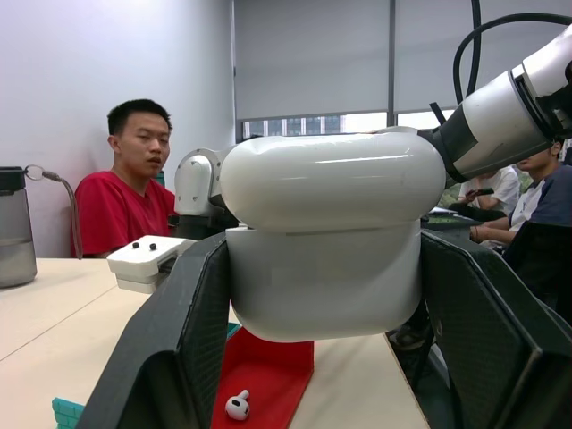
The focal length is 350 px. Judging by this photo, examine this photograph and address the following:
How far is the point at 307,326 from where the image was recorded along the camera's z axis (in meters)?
0.090

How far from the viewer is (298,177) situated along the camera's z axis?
0.078 m

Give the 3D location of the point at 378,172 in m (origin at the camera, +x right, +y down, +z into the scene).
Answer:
(0.021, -0.010, 0.079)

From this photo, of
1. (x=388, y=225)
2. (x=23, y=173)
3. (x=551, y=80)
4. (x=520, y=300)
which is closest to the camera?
(x=520, y=300)

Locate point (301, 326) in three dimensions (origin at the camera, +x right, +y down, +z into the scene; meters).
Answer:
(0.004, 0.028, 0.090)

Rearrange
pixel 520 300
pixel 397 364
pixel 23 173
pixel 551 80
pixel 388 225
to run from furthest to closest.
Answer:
pixel 23 173 > pixel 397 364 > pixel 551 80 > pixel 388 225 > pixel 520 300

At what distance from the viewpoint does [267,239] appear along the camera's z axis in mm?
90

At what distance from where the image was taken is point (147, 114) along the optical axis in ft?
3.470

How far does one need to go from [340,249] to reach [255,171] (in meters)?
0.029

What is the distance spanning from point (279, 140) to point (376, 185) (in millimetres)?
25

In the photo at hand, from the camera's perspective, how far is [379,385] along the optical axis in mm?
342

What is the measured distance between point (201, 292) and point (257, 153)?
33mm

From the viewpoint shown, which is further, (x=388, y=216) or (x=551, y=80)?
(x=551, y=80)

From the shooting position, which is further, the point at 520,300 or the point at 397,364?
the point at 397,364

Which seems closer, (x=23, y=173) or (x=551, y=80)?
(x=551, y=80)

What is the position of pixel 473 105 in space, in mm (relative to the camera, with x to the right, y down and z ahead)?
(155, -91, 288)

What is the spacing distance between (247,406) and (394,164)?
0.856ft

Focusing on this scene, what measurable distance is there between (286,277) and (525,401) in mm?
54

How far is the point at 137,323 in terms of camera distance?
0.206 ft

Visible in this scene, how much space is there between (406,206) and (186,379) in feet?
0.192

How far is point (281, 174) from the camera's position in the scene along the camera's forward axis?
78 mm

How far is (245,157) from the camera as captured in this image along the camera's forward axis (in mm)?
80

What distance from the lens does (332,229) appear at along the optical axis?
8.7 centimetres
